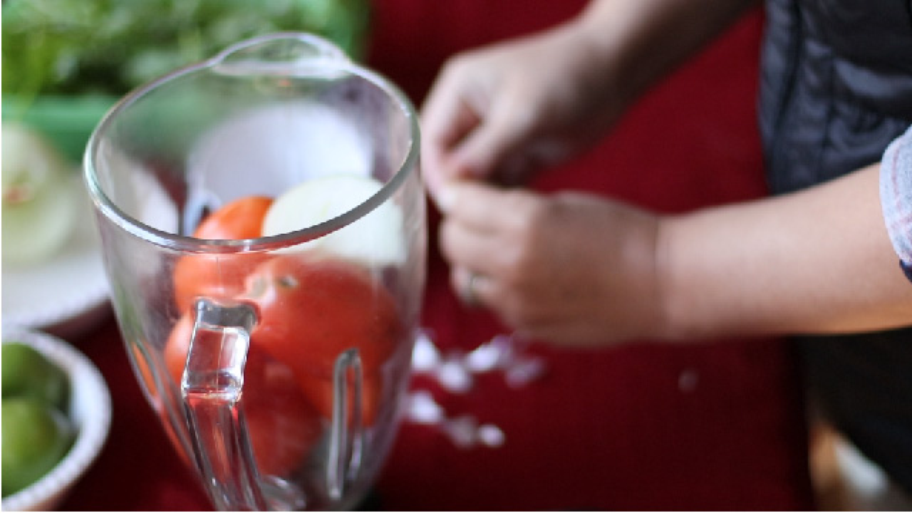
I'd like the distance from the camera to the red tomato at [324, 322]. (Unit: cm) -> 56.0
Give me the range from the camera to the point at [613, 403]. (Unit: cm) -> 71.2
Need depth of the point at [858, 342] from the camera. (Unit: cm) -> 70.0
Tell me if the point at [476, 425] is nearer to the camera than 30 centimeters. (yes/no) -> no
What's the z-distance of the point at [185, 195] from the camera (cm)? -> 62.9
